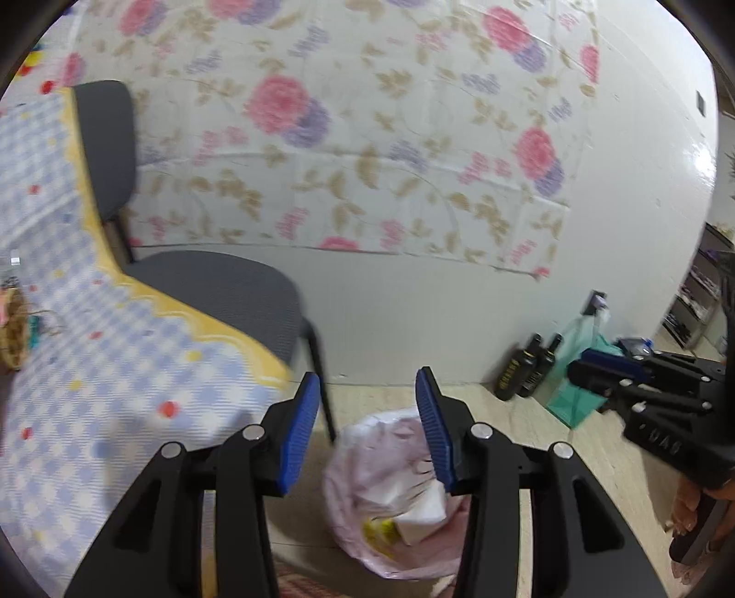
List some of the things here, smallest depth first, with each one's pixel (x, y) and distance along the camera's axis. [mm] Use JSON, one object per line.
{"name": "trash bin", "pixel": [387, 508], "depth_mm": 368}
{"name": "black bottle", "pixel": [522, 362], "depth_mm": 710}
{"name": "black bottle", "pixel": [545, 359], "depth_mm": 714}

